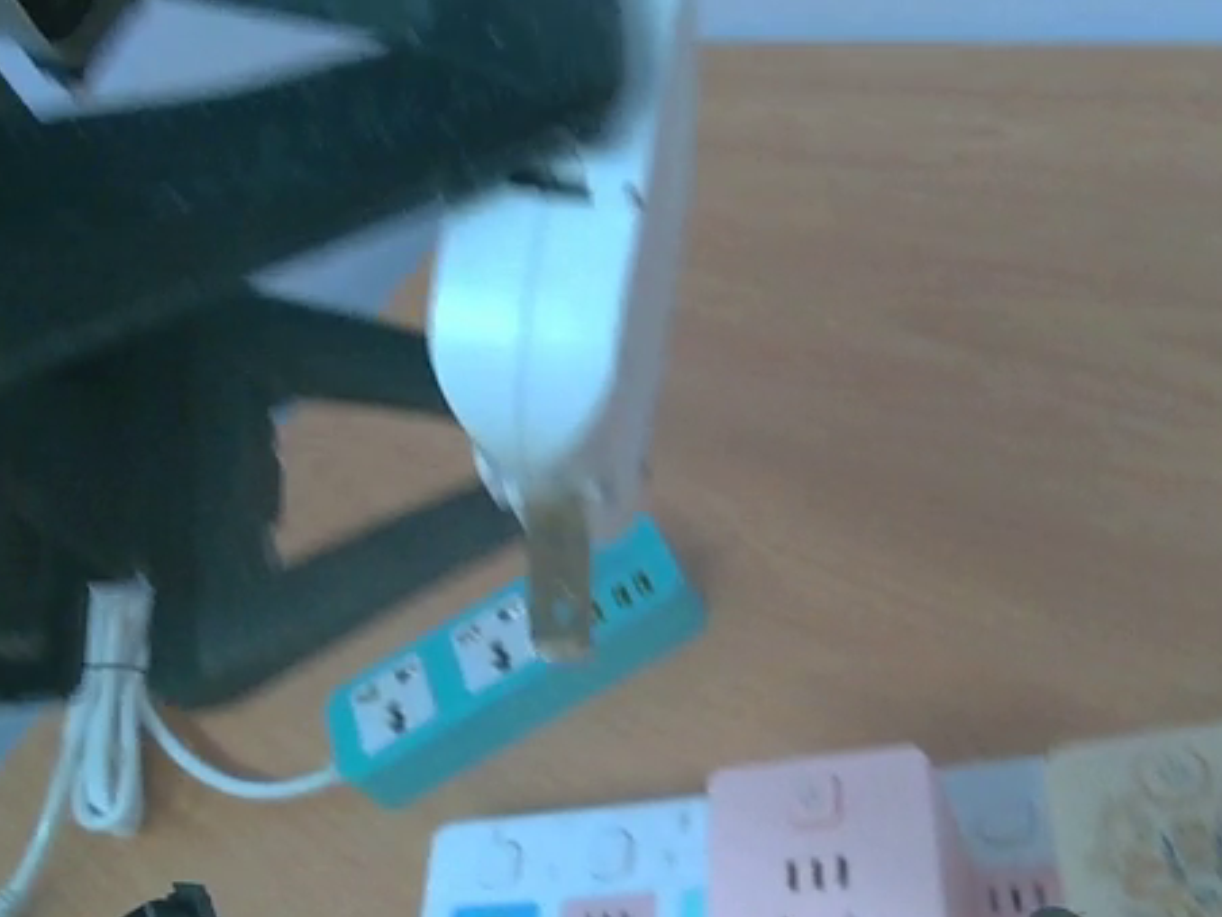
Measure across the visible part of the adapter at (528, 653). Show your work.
Physical size ≈ 15.5 cm
Edge pixels: (337, 764), (677, 568)
Size in the image = sqrt((677 - 337)^2 + (764 - 568)^2) = 392 px
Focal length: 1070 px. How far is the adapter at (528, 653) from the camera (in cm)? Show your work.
Depth = focal length * physical size / size in the image = 1070 * 15.5 / 392 = 42.3 cm
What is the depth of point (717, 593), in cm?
43.0
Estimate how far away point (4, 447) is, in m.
0.131
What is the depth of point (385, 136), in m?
0.083
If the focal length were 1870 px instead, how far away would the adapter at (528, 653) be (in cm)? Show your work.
Depth = focal length * physical size / size in the image = 1870 * 15.5 / 392 = 73.9 cm
